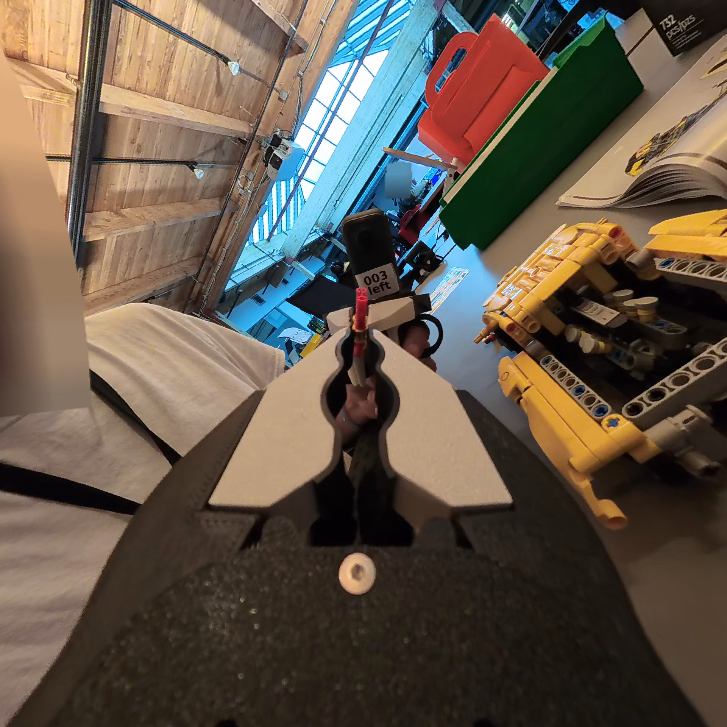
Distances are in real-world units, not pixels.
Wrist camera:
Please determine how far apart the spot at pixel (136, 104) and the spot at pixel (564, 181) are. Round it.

388 cm.

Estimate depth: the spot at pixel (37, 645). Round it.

19 cm.

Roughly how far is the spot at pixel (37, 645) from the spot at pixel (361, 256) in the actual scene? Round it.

36 cm.

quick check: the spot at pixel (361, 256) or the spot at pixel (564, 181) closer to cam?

The spot at pixel (361, 256).

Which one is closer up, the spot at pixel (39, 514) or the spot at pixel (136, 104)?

The spot at pixel (39, 514).

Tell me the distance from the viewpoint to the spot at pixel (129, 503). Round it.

26 cm.

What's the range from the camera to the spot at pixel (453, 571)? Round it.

5 cm.

